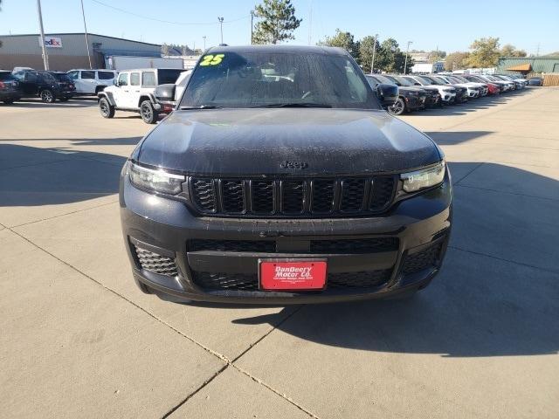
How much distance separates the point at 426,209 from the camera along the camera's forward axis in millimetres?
2018

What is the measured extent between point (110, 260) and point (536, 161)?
7.83m

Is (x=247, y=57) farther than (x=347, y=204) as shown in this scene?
Yes

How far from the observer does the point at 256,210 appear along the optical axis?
1876mm

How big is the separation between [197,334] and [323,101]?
1.98 meters

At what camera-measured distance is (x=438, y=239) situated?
2.10m

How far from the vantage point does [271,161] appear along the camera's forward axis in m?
1.88

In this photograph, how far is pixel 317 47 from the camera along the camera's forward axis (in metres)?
3.70

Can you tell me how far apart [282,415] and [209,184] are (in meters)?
1.16

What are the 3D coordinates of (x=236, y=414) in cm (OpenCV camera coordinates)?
(-21, 98, 183)

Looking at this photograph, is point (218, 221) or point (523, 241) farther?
point (523, 241)

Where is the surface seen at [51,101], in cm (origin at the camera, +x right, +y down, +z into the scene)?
(-1227, -579, 2058)

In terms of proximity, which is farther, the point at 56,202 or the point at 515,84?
the point at 515,84

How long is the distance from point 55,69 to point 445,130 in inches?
1976

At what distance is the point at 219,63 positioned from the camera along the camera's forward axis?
11.1 ft

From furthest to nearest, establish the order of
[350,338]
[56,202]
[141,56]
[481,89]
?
1. [141,56]
2. [481,89]
3. [56,202]
4. [350,338]

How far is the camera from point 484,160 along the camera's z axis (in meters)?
7.55

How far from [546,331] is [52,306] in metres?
3.27

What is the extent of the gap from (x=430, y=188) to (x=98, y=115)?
15.9 metres

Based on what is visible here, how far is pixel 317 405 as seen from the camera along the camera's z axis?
188cm

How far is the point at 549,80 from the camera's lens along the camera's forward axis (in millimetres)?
60875

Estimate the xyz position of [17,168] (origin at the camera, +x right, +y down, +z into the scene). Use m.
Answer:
(-4.34, -0.67, 6.36)

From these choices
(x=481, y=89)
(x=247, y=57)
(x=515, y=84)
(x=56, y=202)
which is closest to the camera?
(x=247, y=57)
